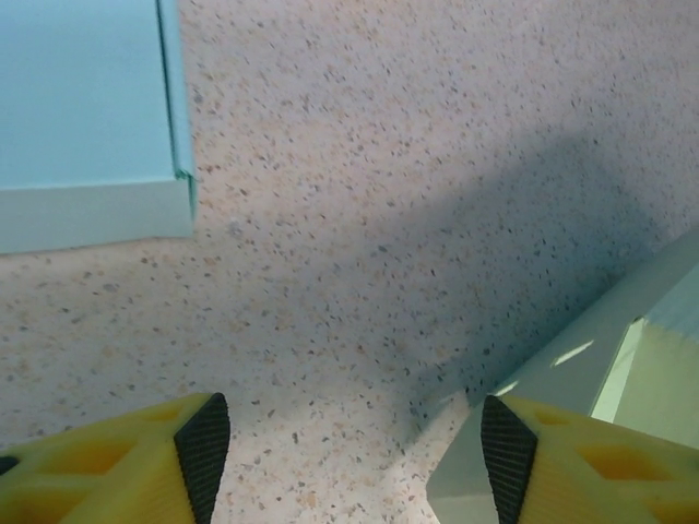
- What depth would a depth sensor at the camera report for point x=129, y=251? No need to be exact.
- 178 mm.
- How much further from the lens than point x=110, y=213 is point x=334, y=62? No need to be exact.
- 87 mm.
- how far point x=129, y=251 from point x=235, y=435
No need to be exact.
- 88 mm.
